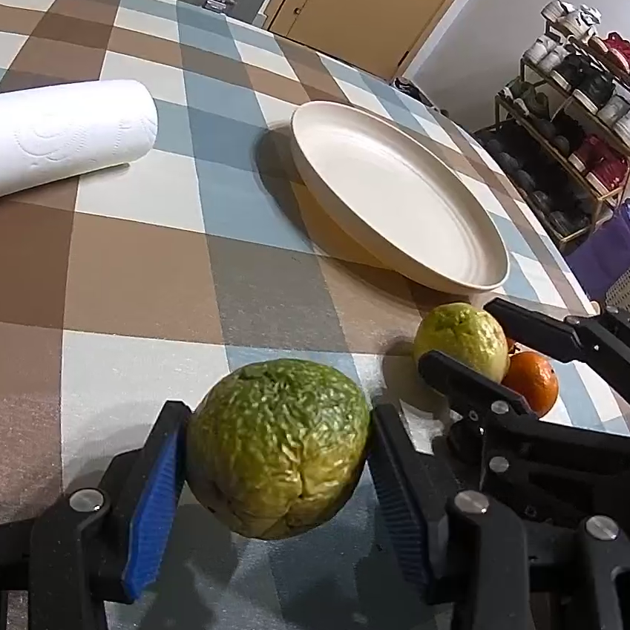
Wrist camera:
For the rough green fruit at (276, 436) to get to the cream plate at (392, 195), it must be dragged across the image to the right.
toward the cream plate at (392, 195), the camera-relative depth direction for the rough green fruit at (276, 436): farther
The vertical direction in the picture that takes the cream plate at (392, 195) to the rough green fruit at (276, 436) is down.
